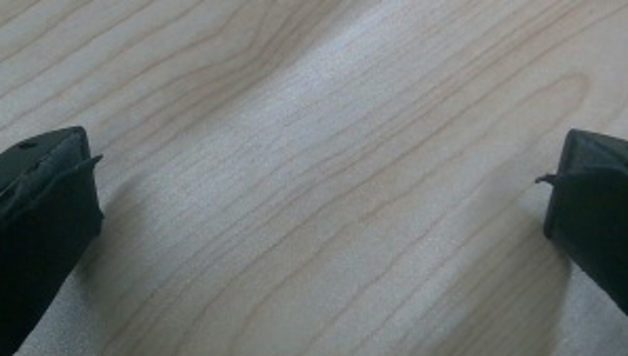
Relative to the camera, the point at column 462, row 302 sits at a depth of 0.10 metres.
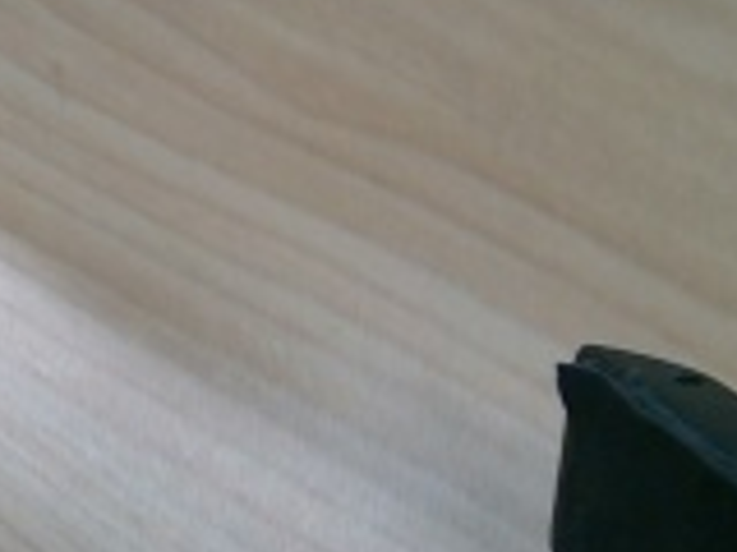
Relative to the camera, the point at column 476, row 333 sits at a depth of 0.16 metres.
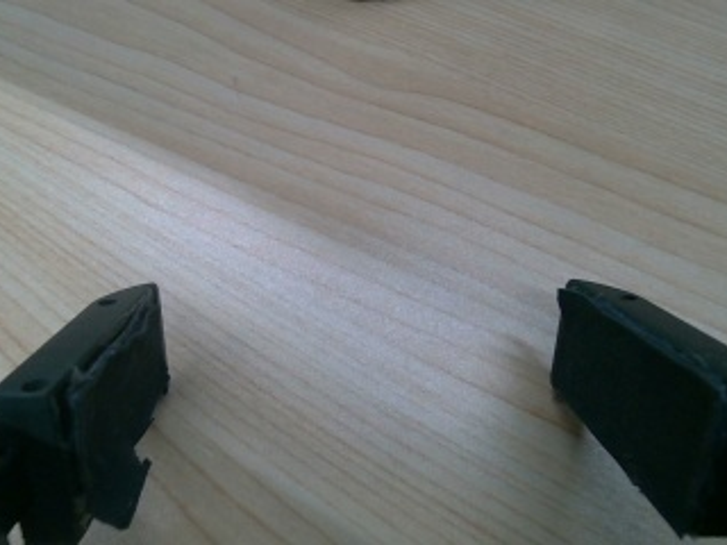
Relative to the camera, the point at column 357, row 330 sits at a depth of 0.11 metres.
